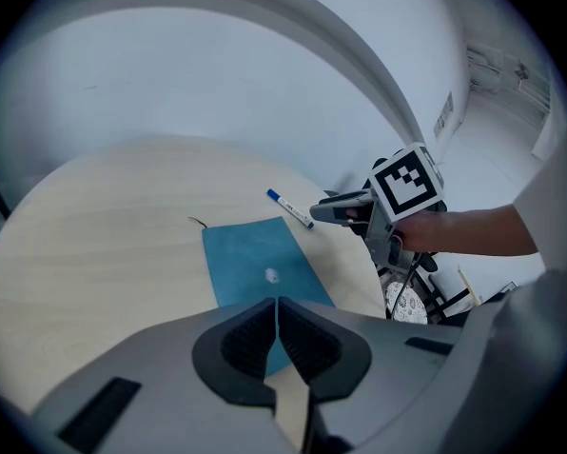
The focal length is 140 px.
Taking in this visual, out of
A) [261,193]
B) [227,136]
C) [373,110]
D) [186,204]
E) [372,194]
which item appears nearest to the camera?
[372,194]

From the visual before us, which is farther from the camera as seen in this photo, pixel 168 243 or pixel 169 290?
pixel 168 243

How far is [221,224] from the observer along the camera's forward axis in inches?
9.53

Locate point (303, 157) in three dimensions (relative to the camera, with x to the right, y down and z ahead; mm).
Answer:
(135, -475, 924)

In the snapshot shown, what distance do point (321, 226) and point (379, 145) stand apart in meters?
1.329

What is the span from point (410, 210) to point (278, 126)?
804 mm

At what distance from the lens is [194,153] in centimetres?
41.4

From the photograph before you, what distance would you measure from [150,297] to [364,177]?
172.4cm

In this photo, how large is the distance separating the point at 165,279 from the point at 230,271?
0.087 metres

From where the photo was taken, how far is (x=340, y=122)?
815 millimetres

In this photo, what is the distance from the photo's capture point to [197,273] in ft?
0.546

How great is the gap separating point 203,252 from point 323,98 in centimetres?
98.4

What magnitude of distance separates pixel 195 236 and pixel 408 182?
291mm

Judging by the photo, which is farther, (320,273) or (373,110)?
(373,110)

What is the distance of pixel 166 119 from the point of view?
444 millimetres

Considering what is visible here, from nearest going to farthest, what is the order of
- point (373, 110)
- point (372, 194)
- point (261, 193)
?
point (372, 194) → point (261, 193) → point (373, 110)

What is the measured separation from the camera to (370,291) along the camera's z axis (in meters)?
0.262

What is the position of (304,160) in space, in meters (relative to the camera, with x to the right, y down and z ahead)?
(0.151, -0.466, 0.949)

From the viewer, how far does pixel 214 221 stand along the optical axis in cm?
24.1

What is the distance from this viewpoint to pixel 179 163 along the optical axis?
0.340m

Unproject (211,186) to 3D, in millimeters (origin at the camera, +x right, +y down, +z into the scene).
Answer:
(-171, -99, 314)

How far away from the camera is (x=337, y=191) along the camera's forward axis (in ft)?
4.472
